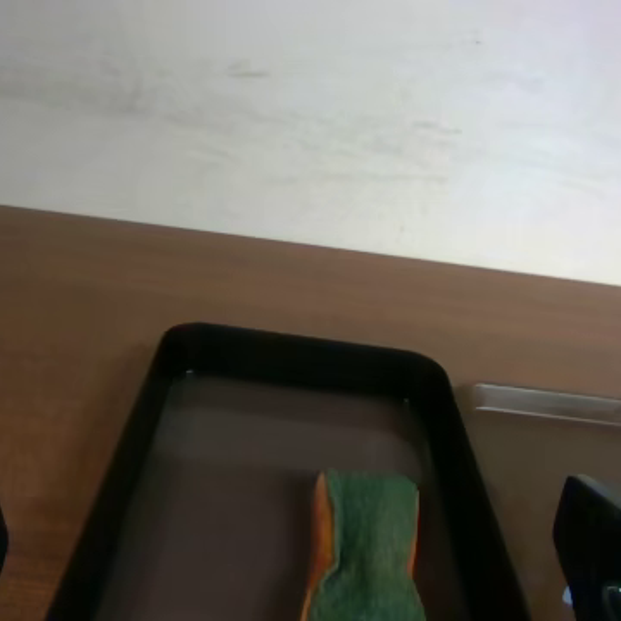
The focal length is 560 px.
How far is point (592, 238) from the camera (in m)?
0.62
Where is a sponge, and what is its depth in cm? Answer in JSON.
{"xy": [361, 589], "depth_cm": 24.0}
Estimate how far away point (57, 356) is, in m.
0.39
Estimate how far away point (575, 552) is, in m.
0.09
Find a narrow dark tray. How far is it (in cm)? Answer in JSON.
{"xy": [266, 407], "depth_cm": 37.1}
